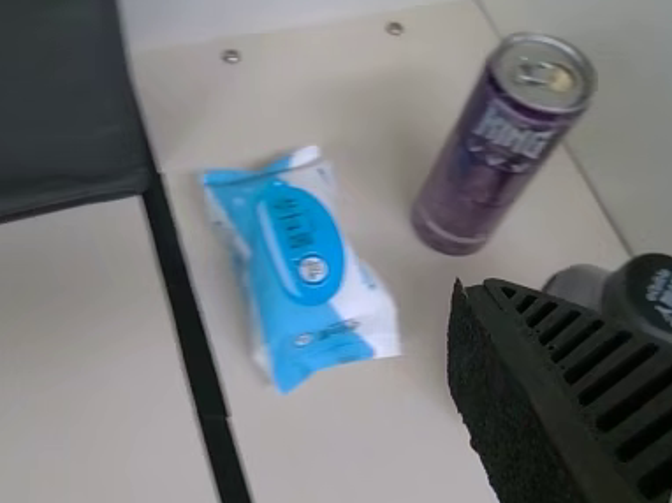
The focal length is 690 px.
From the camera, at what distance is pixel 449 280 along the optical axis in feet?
1.561

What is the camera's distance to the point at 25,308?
41.1cm

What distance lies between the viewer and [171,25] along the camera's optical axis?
1.690 feet

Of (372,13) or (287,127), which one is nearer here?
(287,127)

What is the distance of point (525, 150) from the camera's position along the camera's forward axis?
1.242 ft

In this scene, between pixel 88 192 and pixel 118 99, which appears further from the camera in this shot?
pixel 88 192

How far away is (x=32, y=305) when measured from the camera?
41.3 centimetres

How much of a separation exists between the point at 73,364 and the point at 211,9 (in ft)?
0.932

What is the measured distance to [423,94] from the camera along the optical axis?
1.812 ft

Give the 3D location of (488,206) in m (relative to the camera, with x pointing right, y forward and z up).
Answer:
(0.090, 0.427, 0.027)

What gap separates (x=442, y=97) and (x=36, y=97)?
1.025ft

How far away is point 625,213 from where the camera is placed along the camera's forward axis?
1.684 feet

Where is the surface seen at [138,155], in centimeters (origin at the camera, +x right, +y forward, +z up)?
(-13.1, 44.6, 6.3)

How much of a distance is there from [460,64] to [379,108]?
8.7 centimetres

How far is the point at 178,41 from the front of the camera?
532mm

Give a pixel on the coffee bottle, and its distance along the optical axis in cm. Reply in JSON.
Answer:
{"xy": [671, 298], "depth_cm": 29.8}

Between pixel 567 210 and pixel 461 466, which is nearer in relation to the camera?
pixel 461 466

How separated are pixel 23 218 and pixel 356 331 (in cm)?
23.0
